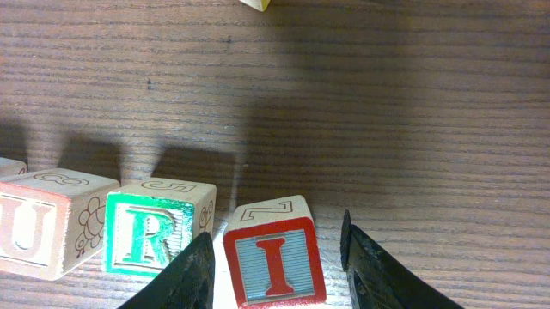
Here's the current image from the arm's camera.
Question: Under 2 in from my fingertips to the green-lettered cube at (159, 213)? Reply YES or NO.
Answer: YES.

